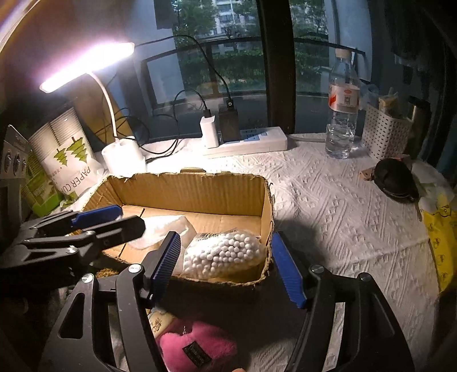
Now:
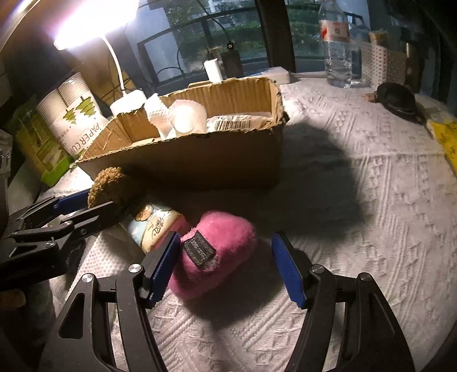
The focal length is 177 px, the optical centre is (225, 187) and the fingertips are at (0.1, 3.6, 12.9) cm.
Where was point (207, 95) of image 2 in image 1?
[199, 184]
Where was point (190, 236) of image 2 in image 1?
[188, 342]
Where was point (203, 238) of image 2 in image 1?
[200, 348]
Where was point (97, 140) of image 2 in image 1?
[88, 202]
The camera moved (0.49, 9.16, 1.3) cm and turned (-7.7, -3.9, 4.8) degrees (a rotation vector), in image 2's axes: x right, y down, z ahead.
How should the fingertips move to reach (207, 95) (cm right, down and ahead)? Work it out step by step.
In image 1: (199, 184)
Lens distortion: too large to triangulate
Estimated depth ≈ 21.5 cm
Right of the camera ≈ -2.5 cm
Down from the camera ≈ -12.4 cm
Offset = (right, down, depth) − fingertips = (-2.5, -12.4, 21.5) − (0.1, 3.6, 12.9) = (-2.6, -16.0, 8.6) cm
Would the fingertips close on that exact spot? no
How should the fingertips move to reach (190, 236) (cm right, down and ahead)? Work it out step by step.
In image 1: (188, 342)
Lens distortion: too large to triangulate
Estimated depth ≈ 11.0 cm
Right of the camera ≈ -2.3 cm
Down from the camera ≈ 3.2 cm
Offset = (right, down, depth) − fingertips = (-2.3, 3.2, 11.0) − (0.1, 3.6, 12.9) = (-2.4, -0.4, -1.9) cm
Would the fingertips close on that exact spot? maybe
